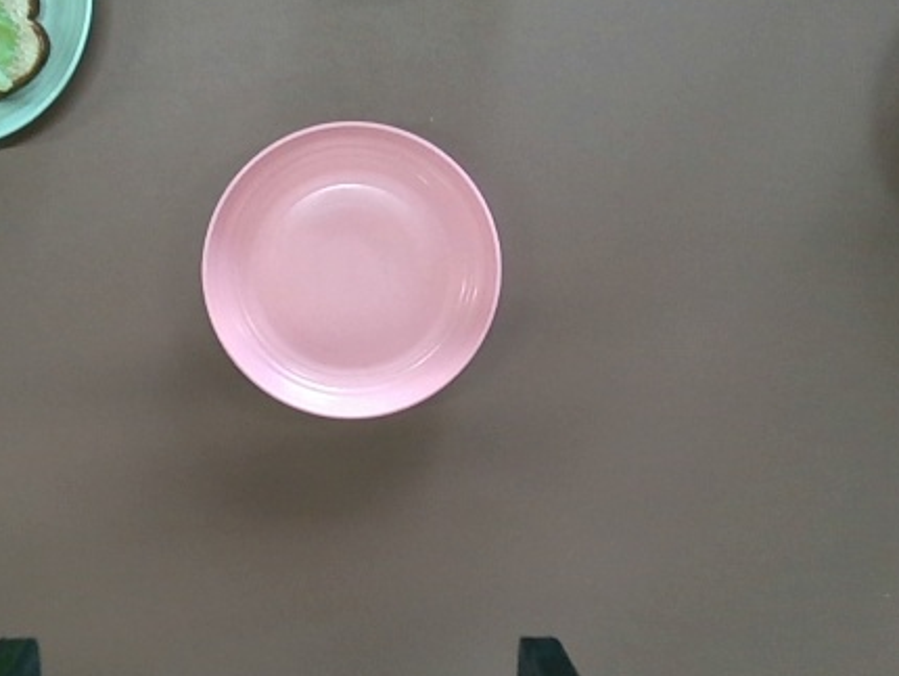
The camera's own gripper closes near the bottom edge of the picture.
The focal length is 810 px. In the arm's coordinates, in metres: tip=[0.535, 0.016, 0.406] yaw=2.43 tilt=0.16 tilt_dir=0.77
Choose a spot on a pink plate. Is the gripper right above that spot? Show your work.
Pink plate: at (352, 268)
Going straight down, the gripper lands at: (325, 293)
Error right in the image ≈ 0.019 m
Error up in the image ≈ 0.016 m
Image right, in the arm's axes = (cos(yaw), sin(yaw)) = (cos(2.43), sin(2.43)) = (-0.757, 0.653)
Image up, in the arm's axes = (-sin(yaw), cos(yaw)) = (-0.653, -0.757)
Move = error right × image right + error up × image up = 0.019 × (-0.757, 0.653) + 0.016 × (-0.653, -0.757) = (-0.025, 0.000) m
Goal = tip + move = (0.535, 0.016) + (-0.025, 0.000) = (0.510, 0.016) m
Distance to move = √((-0.025)² + 0.000²) = 0.025 m
Lined up (within 0.02 m)? 0.025 ≥ 0.02, so no
